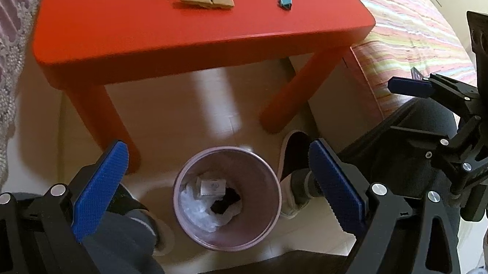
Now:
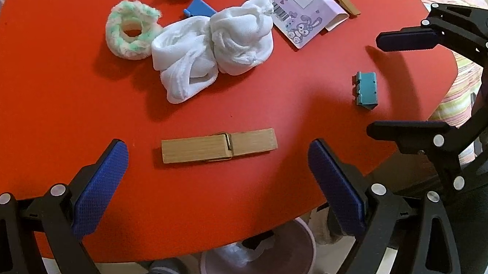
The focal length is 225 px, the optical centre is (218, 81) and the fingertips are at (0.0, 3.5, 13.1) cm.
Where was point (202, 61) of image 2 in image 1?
out of view
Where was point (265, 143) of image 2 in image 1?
[228, 3]
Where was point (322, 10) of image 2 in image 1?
out of view
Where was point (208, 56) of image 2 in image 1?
out of view
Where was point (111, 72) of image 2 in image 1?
out of view
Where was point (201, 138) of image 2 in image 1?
out of view
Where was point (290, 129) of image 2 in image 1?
[239, 7]
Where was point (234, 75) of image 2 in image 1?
out of view
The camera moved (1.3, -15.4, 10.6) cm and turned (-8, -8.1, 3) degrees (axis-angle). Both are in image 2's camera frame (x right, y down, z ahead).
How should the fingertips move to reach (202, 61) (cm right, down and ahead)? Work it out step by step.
Match in image 1: out of view, so can't triangulate
Estimated depth ≈ 11.2 cm
Right of the camera = (x − centre x) × depth ÷ focal length = (202 − 218) × 11.2 ÷ 225 = -0.8 cm
Down from the camera = (y − centre y) × depth ÷ focal length = (61 − 81) × 11.2 ÷ 225 = -1.0 cm
Offset = (right, down, depth) − fingertips = (-0.8, -1.0, 11.2) − (0.0, 3.5, 13.1) = (-0.8, -4.5, -1.9) cm
Between the fingers? no
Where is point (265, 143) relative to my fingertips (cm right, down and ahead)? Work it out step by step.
Match in image 1: (228, 3)
Lens distortion: small
Without the rotation = (228, 3) rotated by (8, 8.1, -3) degrees = (257, -37)
Shift in y = -37 − 143 = -180 px
Pixels from centre = -37 − 81 = -118 px
Depth = (focal length × move down − pixels from centre × move ahead) ÷ shift = (225 × (-15.4) − (-118) × 10.6) ÷ (-180) = (-3465 − (-1250.8)) ÷ (-180) = -2214.2 ÷ (-180) = 12.3 cm
Right of the camera ≈ 2.7 cm
Down from the camera ≈ 3.6 cm
Offset = (right, down, depth) − fingertips = (2.7, 3.6, 12.3) − (0.0, 3.5, 13.1) = (2.7, 0.1, -0.8) cm
Between the fingers? maybe
